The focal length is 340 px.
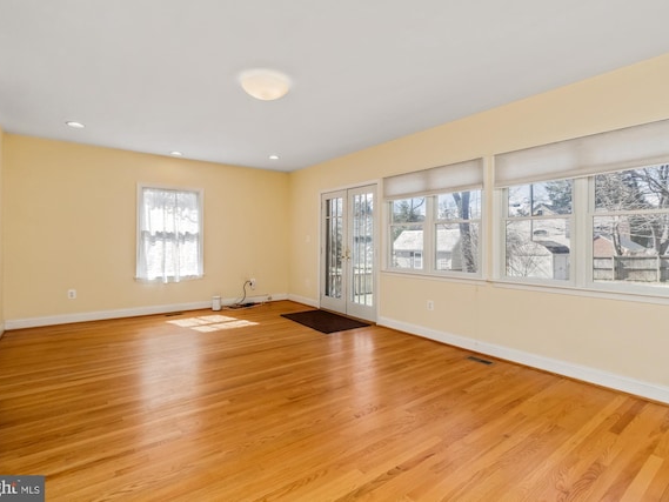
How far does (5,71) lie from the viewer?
9.30 ft

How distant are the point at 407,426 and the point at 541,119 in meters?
2.94

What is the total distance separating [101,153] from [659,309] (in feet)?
21.9

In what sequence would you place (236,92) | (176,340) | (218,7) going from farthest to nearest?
(176,340), (236,92), (218,7)

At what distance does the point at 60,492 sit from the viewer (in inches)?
62.4

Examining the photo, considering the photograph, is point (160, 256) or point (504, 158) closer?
point (504, 158)

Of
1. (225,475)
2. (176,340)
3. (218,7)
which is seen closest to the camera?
(225,475)

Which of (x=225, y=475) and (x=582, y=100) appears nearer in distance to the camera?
(x=225, y=475)

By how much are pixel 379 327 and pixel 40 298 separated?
464 centimetres

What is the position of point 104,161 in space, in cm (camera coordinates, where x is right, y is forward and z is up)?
(-340, 508, 132)

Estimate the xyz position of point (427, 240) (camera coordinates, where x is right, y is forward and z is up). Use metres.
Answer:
(1.18, 4.31, 0.13)

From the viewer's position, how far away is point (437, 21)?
2.15 m

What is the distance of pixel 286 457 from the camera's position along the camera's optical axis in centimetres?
188

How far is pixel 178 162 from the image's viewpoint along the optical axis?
5.67m

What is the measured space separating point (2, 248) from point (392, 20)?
5.32 metres

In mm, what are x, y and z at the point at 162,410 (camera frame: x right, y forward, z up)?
(-1199, 2403, -1119)

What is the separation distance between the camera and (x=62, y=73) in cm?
286

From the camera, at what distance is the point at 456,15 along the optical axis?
2.10 meters

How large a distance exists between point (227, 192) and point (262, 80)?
3.63 m

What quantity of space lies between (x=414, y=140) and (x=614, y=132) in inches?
83.2

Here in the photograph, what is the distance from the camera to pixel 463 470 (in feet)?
5.82

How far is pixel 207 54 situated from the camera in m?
2.54

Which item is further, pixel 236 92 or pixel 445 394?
pixel 236 92
